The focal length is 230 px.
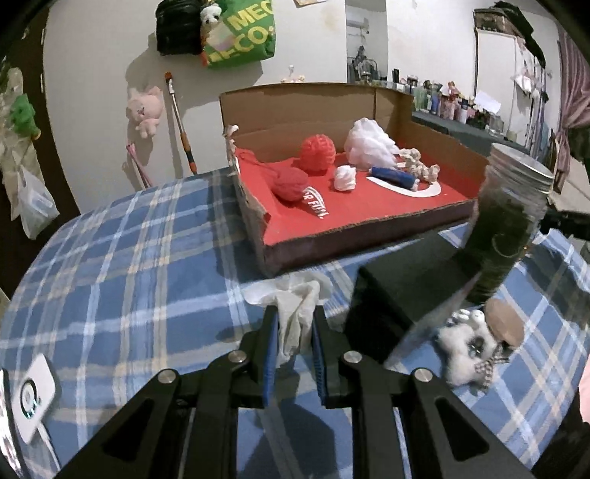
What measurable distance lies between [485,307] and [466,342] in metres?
0.042

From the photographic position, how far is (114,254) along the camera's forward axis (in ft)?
0.721

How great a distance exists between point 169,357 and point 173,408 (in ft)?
0.323

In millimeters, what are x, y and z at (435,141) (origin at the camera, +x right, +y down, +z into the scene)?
(253, -183, 343)

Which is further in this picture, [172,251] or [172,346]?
[172,251]

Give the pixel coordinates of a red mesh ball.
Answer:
(318, 152)

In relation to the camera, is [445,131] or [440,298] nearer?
[440,298]

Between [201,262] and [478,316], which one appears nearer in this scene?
[478,316]

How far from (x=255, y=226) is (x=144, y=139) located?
1203 mm

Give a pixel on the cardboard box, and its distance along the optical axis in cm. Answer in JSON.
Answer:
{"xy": [331, 241], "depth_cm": 18.0}

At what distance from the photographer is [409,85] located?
3.178 feet

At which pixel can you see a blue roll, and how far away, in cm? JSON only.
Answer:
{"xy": [392, 177], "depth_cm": 31.2}

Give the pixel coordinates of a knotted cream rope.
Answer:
[419,163]

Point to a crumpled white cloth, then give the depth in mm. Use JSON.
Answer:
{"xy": [297, 313], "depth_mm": 113}

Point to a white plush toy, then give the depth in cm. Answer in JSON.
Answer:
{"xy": [465, 344], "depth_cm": 11.6}

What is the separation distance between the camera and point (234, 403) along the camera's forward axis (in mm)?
59

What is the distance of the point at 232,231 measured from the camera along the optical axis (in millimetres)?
238

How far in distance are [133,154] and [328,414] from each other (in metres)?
1.297

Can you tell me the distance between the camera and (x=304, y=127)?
0.372 meters

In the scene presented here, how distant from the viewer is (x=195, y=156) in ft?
3.671

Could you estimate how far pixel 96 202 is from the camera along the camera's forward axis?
102.7 centimetres

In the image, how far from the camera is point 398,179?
308mm

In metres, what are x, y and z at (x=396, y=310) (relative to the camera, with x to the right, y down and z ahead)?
(0.043, 0.029, 0.089)
